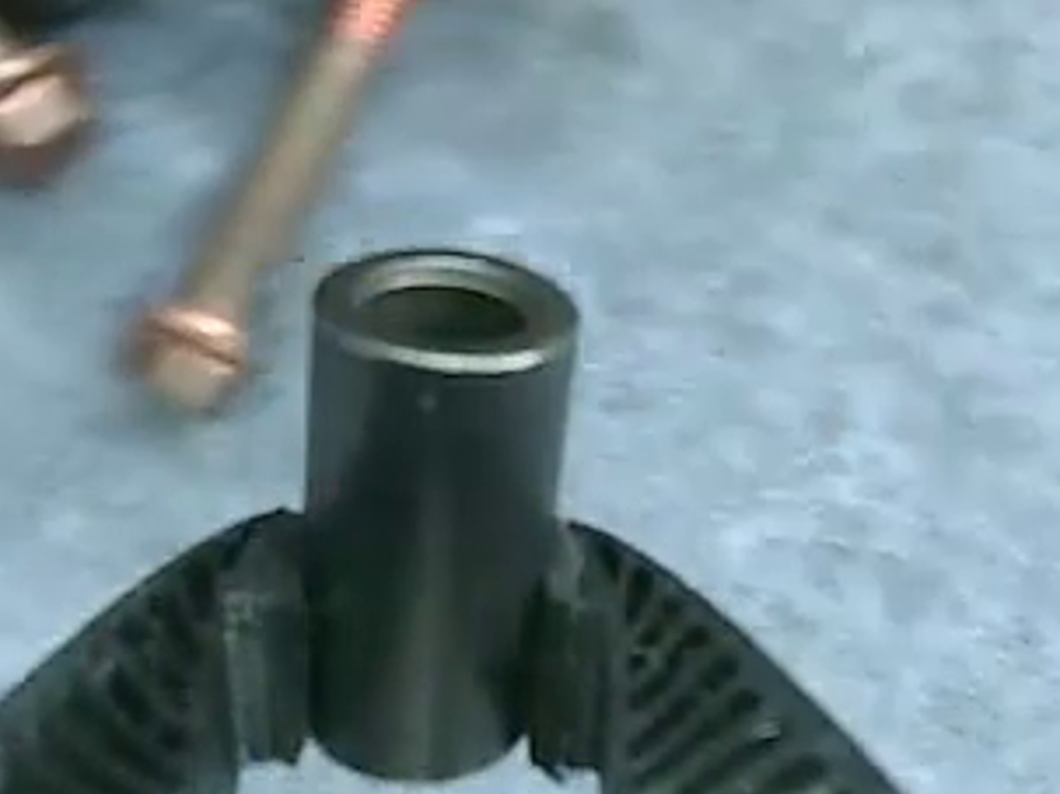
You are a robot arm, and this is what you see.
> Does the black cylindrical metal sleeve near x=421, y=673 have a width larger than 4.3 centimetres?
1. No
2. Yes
1. No
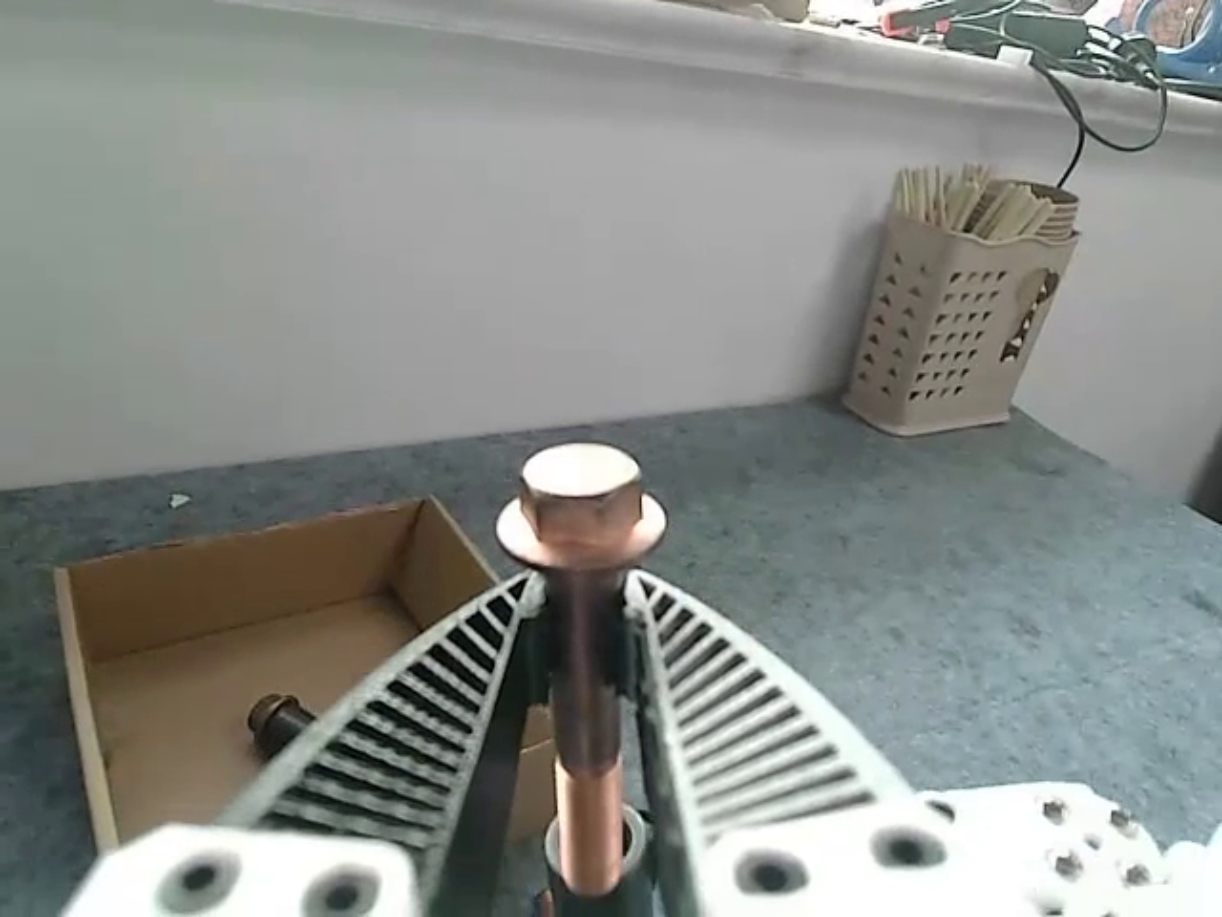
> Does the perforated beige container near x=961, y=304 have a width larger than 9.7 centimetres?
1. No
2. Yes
2. Yes
